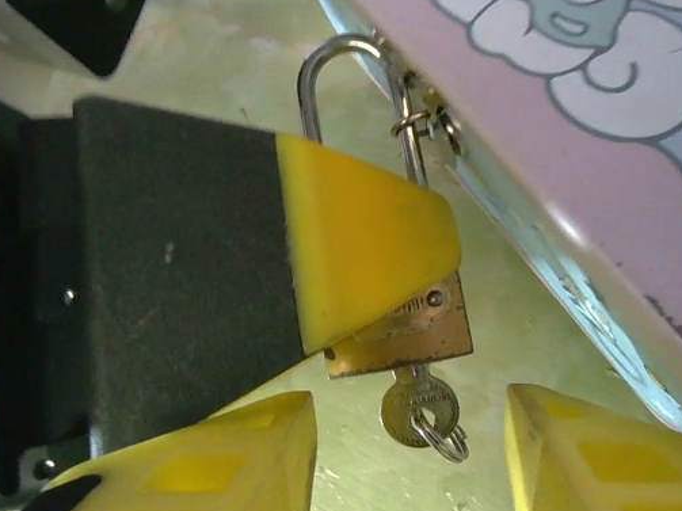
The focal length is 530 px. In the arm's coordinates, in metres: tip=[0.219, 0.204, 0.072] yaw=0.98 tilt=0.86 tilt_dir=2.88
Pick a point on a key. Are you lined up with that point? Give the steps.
Key: at (418, 395)
Going straight down, the gripper lands at: (435, 412)
Gap right in the picture ≈ -0.002 m
Gap up in the picture ≈ 0.003 m
Picture right, in the arm's axes = (cos(yaw), sin(yaw)) = (cos(0.98), sin(0.98)) = (0.557, 0.830)
Picture up, in the arm's axes = (-sin(yaw), cos(yaw)) = (-0.830, 0.557)
Move = gap right * picture right + gap up * picture up = -0.002 * (0.557, 0.830) + 0.003 * (-0.830, 0.557) = (-0.004, 0.000) m
Goal = tip + move = (0.219, 0.204) + (-0.004, 0.000) = (0.215, 0.204) m
Length of the move = sqrt((-0.004)^2 + 0.000^2) = 0.004 m
Lined up (within 0.02 m)? 0.004 < 0.02, so yes
